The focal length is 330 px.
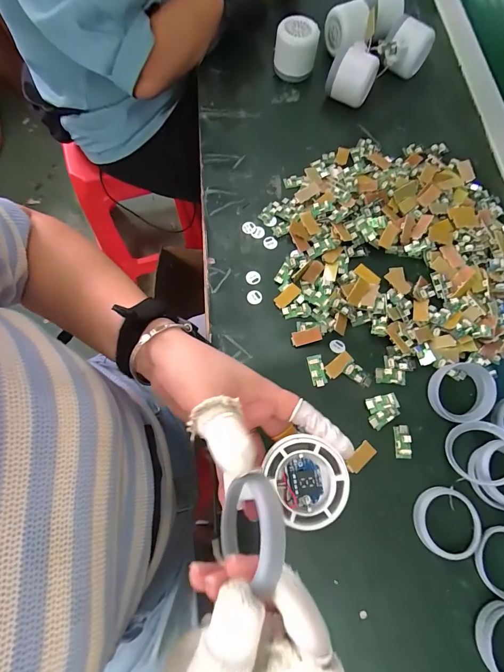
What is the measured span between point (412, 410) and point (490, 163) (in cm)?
40.0

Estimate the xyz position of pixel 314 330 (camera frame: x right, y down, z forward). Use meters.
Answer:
(0.067, -0.006, 0.359)

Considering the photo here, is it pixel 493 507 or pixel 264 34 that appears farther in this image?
pixel 264 34

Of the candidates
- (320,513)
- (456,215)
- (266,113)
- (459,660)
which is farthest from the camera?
(266,113)

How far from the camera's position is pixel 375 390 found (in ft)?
1.142

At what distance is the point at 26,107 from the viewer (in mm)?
1449

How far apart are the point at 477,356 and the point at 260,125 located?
1.370 feet

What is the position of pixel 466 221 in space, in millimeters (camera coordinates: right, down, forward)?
(260, -138, 406)

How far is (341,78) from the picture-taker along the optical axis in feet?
1.548

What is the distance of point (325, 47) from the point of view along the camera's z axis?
1.778 feet

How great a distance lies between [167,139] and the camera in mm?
658

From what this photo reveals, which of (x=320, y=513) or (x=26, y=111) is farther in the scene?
(x=26, y=111)

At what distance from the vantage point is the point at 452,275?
1.299 feet

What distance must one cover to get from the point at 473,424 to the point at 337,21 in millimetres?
599

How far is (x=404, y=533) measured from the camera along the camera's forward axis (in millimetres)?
316

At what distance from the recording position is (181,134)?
0.640 meters

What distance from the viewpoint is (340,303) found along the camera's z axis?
1.223 feet

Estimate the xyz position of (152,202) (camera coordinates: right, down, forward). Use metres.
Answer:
(-0.408, -0.545, 1.366)

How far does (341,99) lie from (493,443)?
1.630 ft

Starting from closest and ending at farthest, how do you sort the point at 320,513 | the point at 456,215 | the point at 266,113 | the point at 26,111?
the point at 320,513
the point at 456,215
the point at 266,113
the point at 26,111

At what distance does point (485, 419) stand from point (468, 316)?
11.4 cm

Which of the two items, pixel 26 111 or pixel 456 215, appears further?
pixel 26 111

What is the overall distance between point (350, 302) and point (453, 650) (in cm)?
33.0
